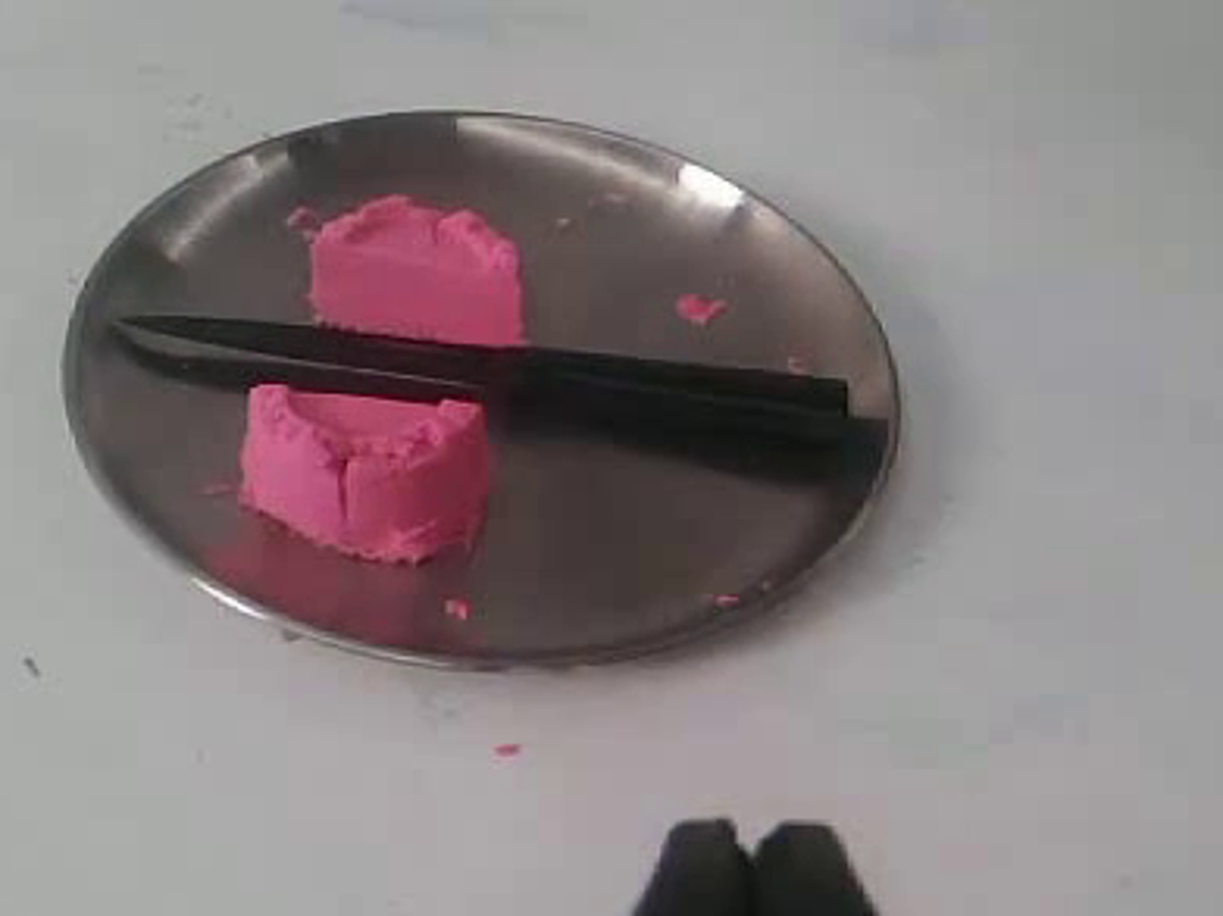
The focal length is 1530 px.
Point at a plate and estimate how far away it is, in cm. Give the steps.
Position in the image: (617, 548)
Endpoints: (64, 389), (896, 389)
Size in pixels = 896 - 64 = 832 px
Actual size ~ 26.0 cm
Distance = focal length * actual size / size in pixels = 1530 * 26.0 / 832 = 47.8 cm
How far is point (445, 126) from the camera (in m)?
0.580
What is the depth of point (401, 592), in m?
0.443
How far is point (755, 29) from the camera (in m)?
0.702
